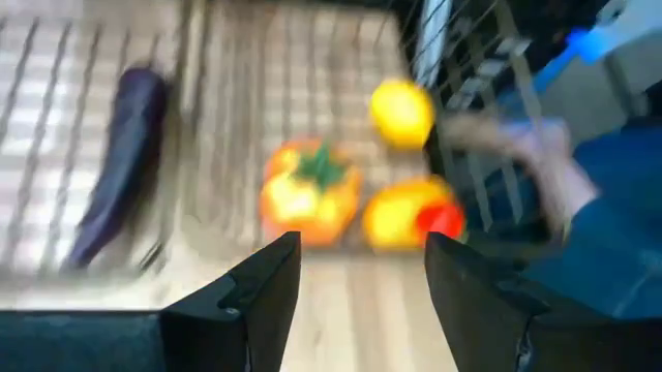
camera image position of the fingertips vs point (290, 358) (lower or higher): higher
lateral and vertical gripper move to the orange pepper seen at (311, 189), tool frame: left: 1 inch, down: 1 inch
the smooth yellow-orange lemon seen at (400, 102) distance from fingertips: 8 inches
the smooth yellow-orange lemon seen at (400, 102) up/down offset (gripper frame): up: 1 inch
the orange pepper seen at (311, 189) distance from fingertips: 5 inches
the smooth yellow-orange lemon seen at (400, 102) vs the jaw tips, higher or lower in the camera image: higher
